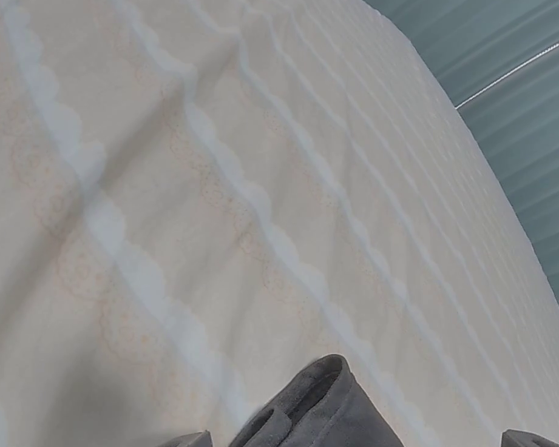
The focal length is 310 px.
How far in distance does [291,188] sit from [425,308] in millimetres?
152

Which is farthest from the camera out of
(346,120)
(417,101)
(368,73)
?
(417,101)

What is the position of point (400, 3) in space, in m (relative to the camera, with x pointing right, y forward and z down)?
(0.514, 1.316, -1.088)

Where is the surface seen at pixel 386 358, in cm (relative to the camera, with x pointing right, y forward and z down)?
(6.7, 18.1, 8.6)

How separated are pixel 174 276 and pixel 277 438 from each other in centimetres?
7.8

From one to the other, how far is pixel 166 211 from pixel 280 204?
6.9 cm

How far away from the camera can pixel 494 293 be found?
0.380 meters

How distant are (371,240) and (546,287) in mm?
1087

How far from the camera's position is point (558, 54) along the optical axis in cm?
95.0

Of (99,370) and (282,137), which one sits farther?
(282,137)

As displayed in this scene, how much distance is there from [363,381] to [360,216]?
0.411 feet

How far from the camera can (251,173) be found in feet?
0.613

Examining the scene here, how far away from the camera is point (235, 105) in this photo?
208 mm

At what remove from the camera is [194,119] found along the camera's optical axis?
0.180 m

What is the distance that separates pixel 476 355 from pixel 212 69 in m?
0.342

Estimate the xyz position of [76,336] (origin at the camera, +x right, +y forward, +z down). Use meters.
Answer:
(-0.072, 0.099, 0.036)

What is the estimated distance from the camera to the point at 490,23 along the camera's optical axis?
109.8cm

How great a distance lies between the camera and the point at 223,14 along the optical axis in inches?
10.19

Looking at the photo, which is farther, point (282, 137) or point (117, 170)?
point (282, 137)

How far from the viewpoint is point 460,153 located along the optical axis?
2.165 ft

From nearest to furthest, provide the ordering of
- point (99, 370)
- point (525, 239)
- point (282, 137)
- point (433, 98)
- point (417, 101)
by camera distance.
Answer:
point (99, 370)
point (282, 137)
point (417, 101)
point (433, 98)
point (525, 239)

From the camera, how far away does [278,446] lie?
10.2 centimetres

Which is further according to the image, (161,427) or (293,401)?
(293,401)
